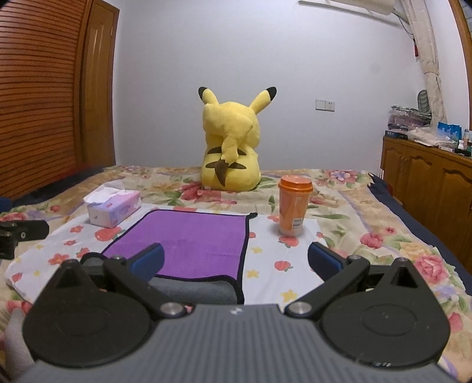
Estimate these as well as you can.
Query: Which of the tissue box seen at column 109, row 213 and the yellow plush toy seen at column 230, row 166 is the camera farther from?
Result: yellow plush toy
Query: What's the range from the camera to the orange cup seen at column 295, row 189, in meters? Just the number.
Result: 0.475
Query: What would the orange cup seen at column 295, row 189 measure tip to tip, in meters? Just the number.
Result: 0.148
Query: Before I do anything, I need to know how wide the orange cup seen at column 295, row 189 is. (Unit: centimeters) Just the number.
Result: 6.7
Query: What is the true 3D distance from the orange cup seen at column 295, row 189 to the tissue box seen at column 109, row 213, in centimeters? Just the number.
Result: 46.8
